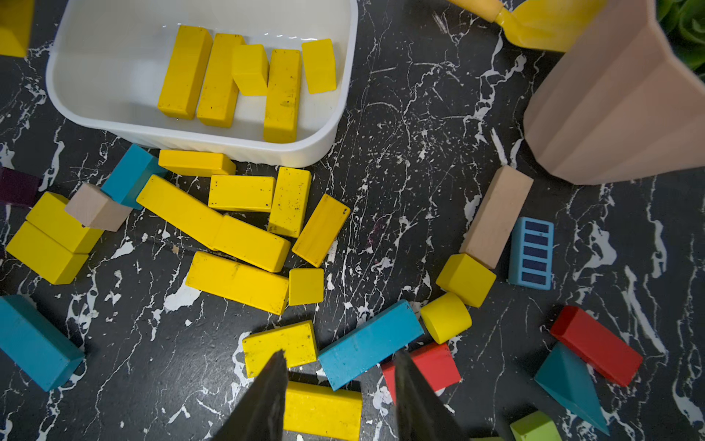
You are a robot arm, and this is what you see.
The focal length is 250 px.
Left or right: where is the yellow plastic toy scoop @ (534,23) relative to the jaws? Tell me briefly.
Hmm, right.

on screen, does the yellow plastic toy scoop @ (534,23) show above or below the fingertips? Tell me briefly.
The yellow plastic toy scoop @ (534,23) appears above the fingertips in the image.

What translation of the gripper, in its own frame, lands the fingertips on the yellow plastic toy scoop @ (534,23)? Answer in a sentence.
It's 201 mm right, 148 mm up and 262 mm forward.

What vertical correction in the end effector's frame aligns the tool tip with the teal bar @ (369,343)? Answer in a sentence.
The up/down move of the end effector in its own frame that lines it up with the teal bar @ (369,343) is 91 mm down.

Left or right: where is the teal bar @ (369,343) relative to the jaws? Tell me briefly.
Hmm, right.

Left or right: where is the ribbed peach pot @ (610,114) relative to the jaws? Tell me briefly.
Hmm, right.

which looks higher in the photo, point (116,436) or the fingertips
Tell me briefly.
The fingertips are higher in the photo.

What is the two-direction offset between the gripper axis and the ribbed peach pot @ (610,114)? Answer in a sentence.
The in-plane displacement from the gripper axis to the ribbed peach pot @ (610,114) amounts to 178 mm right and 75 mm up.

